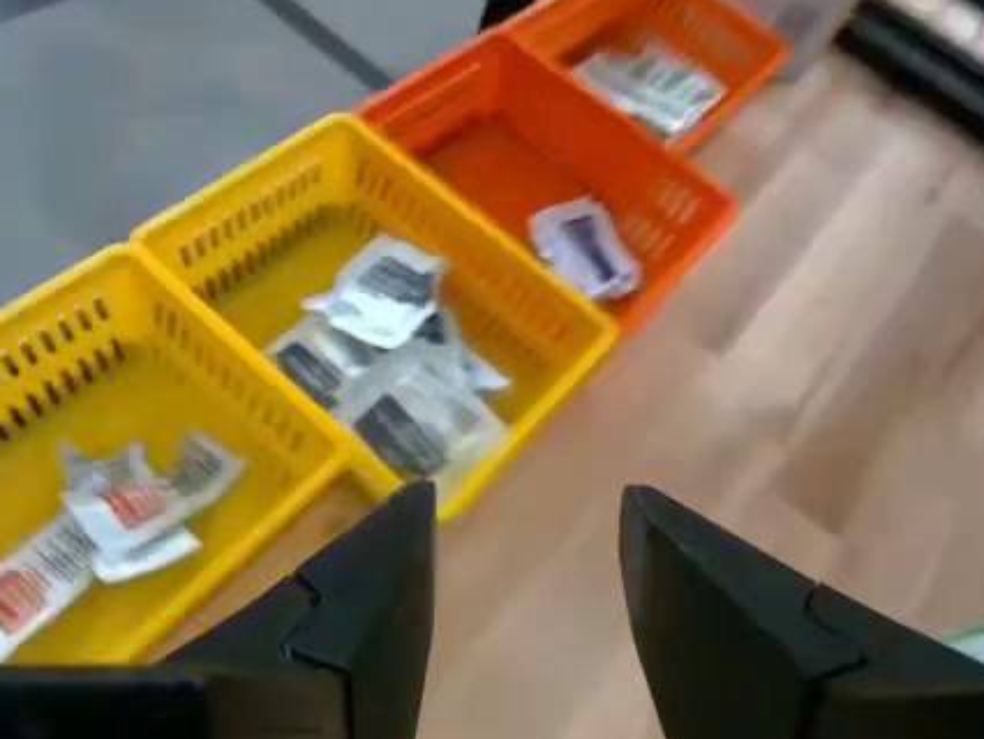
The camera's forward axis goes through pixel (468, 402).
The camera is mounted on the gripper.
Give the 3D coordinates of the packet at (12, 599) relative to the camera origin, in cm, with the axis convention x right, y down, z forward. (-14.8, 6.4, 24.2)
